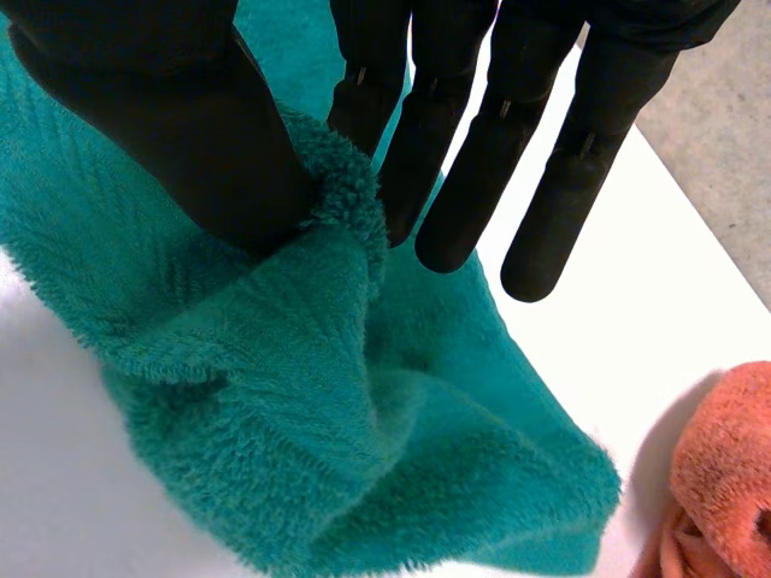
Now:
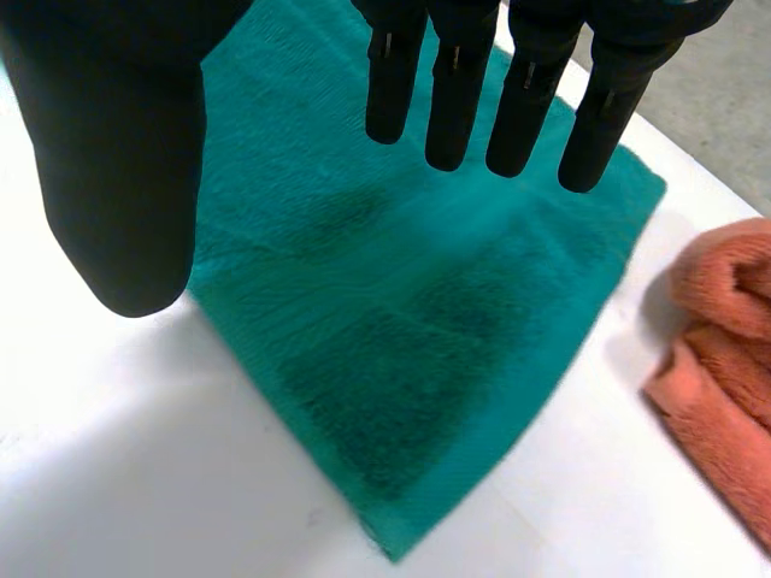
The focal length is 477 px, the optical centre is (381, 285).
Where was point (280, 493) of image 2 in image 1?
out of view
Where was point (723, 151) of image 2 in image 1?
[750, 239]
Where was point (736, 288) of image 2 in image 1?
[756, 533]
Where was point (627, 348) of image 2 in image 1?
[606, 544]
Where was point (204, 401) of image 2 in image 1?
out of view
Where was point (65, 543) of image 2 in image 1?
out of view
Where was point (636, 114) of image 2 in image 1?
[669, 178]
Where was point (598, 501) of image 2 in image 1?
out of view
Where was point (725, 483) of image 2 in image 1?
out of view
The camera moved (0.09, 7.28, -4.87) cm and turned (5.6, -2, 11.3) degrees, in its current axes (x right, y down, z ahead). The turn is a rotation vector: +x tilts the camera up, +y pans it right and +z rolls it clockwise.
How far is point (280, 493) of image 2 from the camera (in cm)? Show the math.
Match in image 1: out of view, so can't triangulate
Estimated depth ≈ 12.3 cm
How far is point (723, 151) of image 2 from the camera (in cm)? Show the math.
Match in image 1: (750, 239)
Lens distortion: small
Without the rotation = (750, 239) rotated by (-5.6, 2, -11.3) degrees = (761, 211)
Parallax in y = 211 - 151 = 60 px
Pixels from centre = 211 - 285 = -74 px
Depth = (focal length * move down - pixels from centre * move ahead) / parallax = (477 * 7.28 - (-74) * (-4.87)) / 60 = (3472.56 - 360.38) / 60 = 3112.18 / 60 = 51.9 cm
